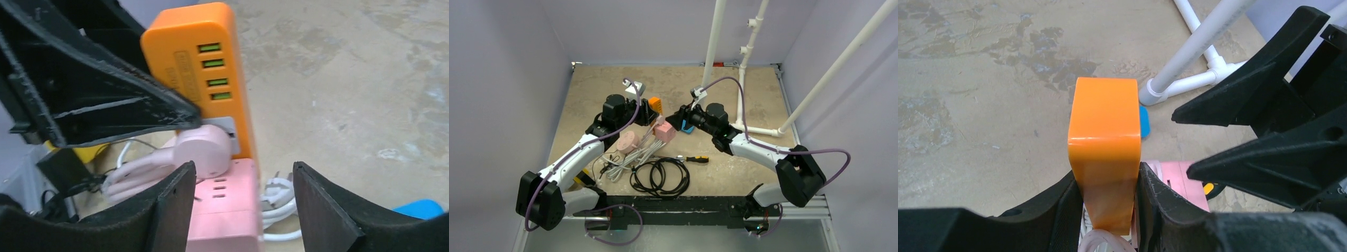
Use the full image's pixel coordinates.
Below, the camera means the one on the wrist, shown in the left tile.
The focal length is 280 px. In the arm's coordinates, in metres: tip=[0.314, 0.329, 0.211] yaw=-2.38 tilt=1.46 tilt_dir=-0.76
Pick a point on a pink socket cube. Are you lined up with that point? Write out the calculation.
Pink socket cube: pixel (227, 216)
Where the gripper would land if it went straight down: (325, 241)
Gap right in the image ≈ -0.022 m
Gap up in the image ≈ -0.017 m (measured in the arm's xy plane; from this camera angle, the point appears above the landing spot)
Image right, in the arm's axes = (cos(yaw), sin(yaw)) = (cos(-2.38), sin(-2.38)) = (-0.724, -0.690)
Image up, in the arm's axes = (-sin(yaw), cos(yaw)) = (0.690, -0.724)
Move = gap right × image right + gap up × image up = -0.022 × (-0.724, -0.690) + (-0.017) × (0.690, -0.724) = (0.004, 0.027) m
Target = tip + move = (0.314, 0.329) + (0.004, 0.027) = (0.318, 0.356) m
Distance to move = √(0.004² + 0.027²) = 0.027 m
Lined up (within 0.02 m)? 0.027 ≥ 0.02, so no
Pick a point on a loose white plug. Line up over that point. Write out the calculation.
Loose white plug: pixel (281, 189)
Where the gripper would land if it went straight down: (325, 241)
Gap right in the image ≈ -0.041 m
Gap up in the image ≈ 0.063 m
Image right, in the arm's axes = (cos(yaw), sin(yaw)) = (cos(-2.38), sin(-2.38)) = (-0.724, -0.690)
Image up, in the arm's axes = (-sin(yaw), cos(yaw)) = (0.690, -0.724)
Move = gap right × image right + gap up × image up = -0.041 × (-0.724, -0.690) + 0.063 × (0.690, -0.724) = (0.073, -0.017) m
Target = tip + move = (0.314, 0.329) + (0.073, -0.017) = (0.387, 0.312) m
Distance to move = √(0.073² + (-0.017)²) = 0.075 m
Lined up already (within 0.02 m)? 0.075 ≥ 0.02, so no
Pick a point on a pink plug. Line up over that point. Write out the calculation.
Pink plug: pixel (205, 144)
Where the gripper would land if it went straight down: (325, 241)
Gap right in the image ≈ -0.025 m
Gap up in the image ≈ 0.020 m
Image right, in the arm's axes = (cos(yaw), sin(yaw)) = (cos(-2.38), sin(-2.38)) = (-0.724, -0.690)
Image up, in the arm's axes = (-sin(yaw), cos(yaw)) = (0.690, -0.724)
Move = gap right × image right + gap up × image up = -0.025 × (-0.724, -0.690) + 0.020 × (0.690, -0.724) = (0.032, 0.003) m
Target = tip + move = (0.314, 0.329) + (0.032, 0.003) = (0.346, 0.332) m
Distance to move = √(0.032² + 0.003²) = 0.032 m
Lined up already (within 0.02 m)? 0.032 ≥ 0.02, so no
